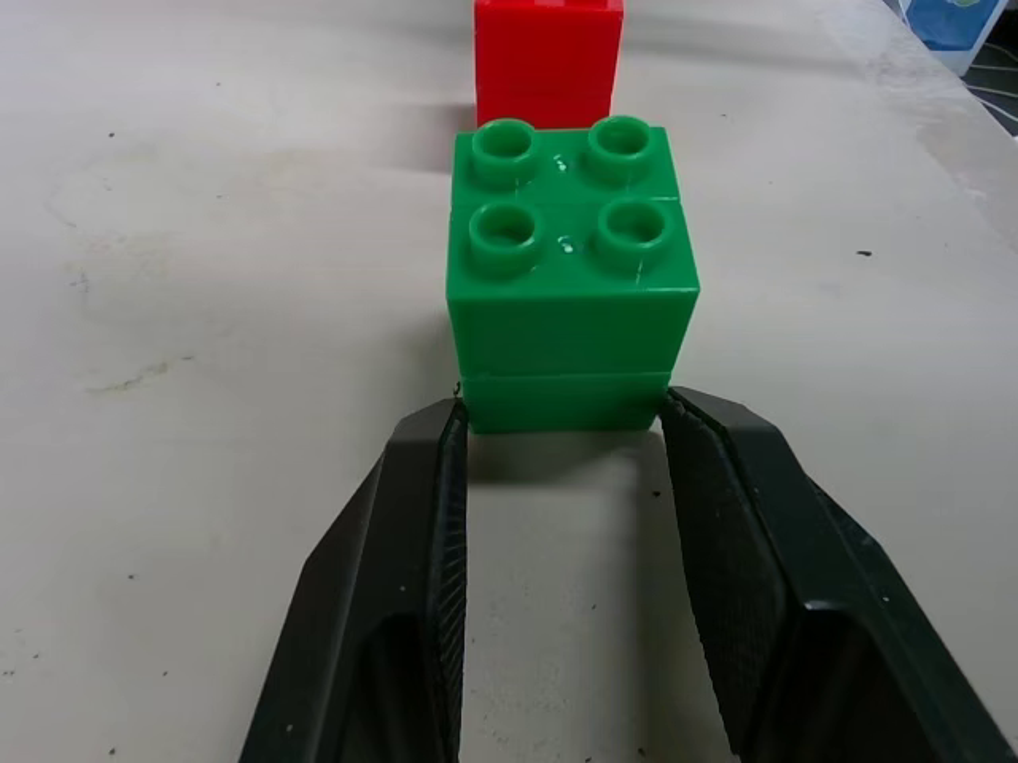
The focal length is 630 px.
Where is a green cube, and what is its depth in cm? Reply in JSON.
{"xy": [570, 277], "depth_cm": 8.5}
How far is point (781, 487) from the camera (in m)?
0.074
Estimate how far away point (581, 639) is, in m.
0.086
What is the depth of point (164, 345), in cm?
11.9
